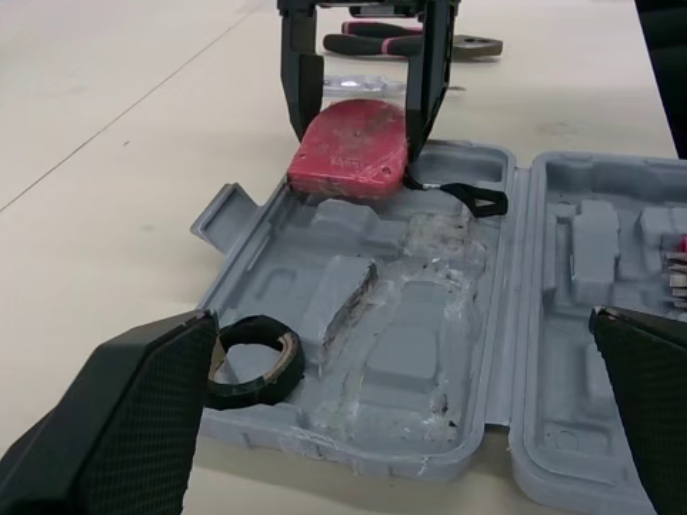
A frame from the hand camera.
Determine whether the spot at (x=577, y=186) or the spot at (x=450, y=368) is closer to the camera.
spot at (x=450, y=368)
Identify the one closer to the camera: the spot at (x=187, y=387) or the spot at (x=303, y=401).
spot at (x=187, y=387)
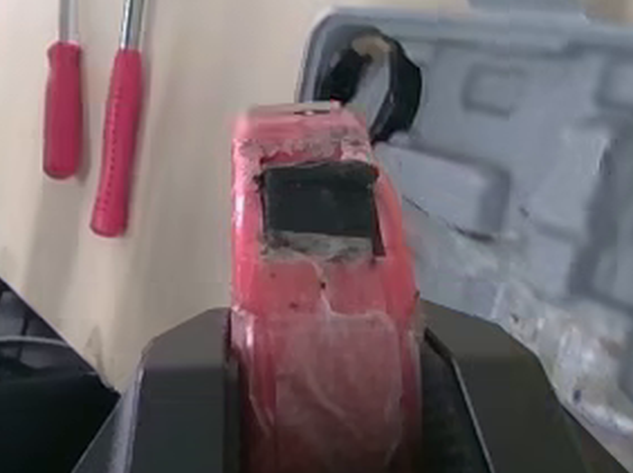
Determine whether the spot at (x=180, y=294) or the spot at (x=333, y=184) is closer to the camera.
spot at (x=333, y=184)
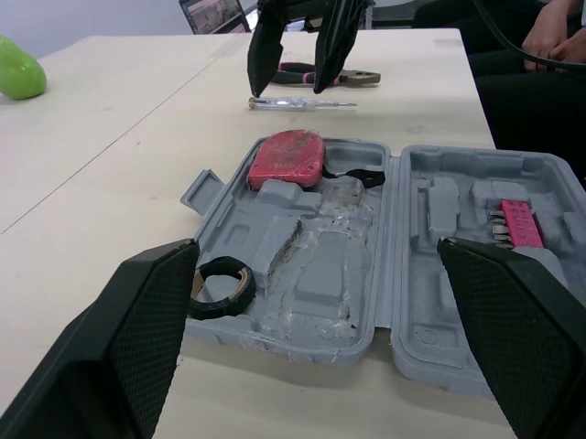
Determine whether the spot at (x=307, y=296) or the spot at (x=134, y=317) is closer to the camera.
spot at (x=134, y=317)
